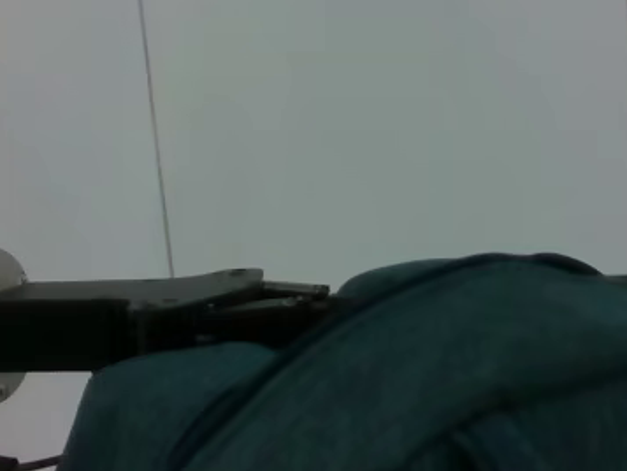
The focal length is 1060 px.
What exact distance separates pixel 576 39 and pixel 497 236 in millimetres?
111

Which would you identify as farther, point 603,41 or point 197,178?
point 197,178

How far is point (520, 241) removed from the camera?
56.5 centimetres

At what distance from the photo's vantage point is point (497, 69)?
1.858ft

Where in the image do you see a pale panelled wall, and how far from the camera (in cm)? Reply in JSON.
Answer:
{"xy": [369, 20], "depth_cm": 61.4}

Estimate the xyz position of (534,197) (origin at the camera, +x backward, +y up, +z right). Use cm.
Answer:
(-55.8, 2.0, 11.7)

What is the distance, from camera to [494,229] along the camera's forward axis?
1.883 feet

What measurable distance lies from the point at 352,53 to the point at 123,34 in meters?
0.20

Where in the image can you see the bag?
[457,461]

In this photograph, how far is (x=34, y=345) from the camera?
1.091ft

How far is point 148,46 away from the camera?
28.71 inches

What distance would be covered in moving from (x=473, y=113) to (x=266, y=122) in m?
0.15

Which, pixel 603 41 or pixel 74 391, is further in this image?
pixel 74 391

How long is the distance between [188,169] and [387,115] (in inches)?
6.48

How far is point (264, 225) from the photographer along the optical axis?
676 mm

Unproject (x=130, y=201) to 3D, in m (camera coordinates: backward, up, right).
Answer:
(-0.752, 0.024, -0.129)

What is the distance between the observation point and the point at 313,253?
653 millimetres

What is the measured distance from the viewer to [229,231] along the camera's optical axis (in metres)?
0.69

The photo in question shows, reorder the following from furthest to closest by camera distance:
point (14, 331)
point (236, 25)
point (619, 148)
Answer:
point (236, 25) > point (619, 148) > point (14, 331)
